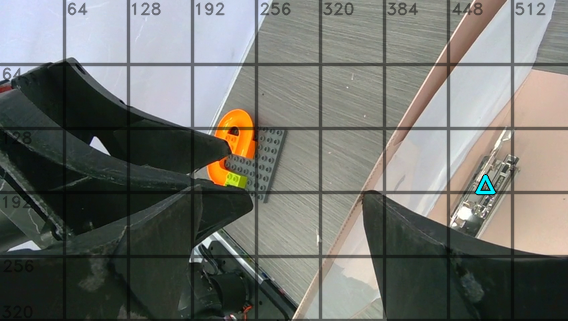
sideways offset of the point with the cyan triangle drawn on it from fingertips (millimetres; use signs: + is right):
221
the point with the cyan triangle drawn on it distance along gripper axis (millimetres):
99
